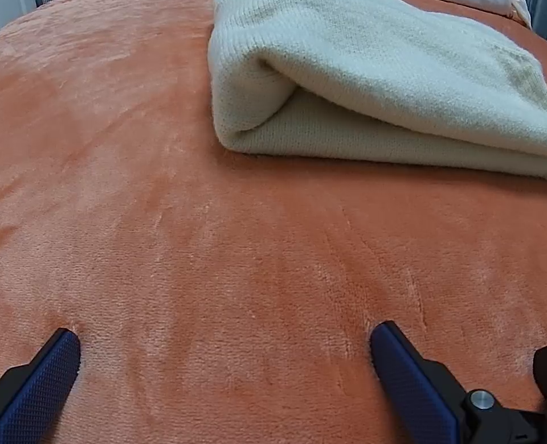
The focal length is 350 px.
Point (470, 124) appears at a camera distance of 0.16 m.
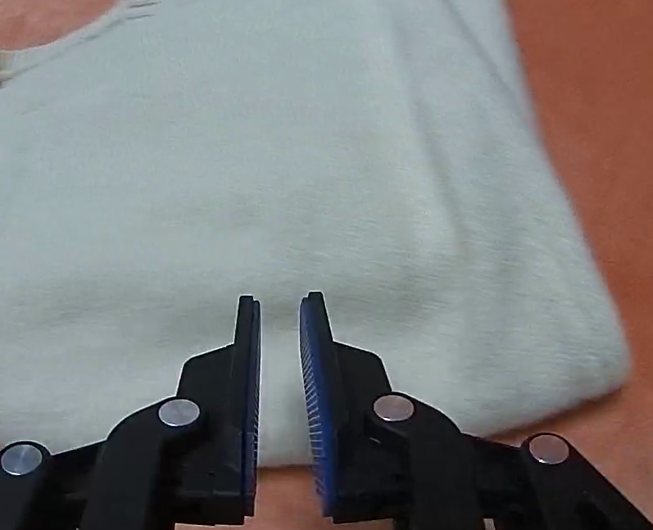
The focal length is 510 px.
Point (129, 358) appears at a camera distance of 0.17 m.
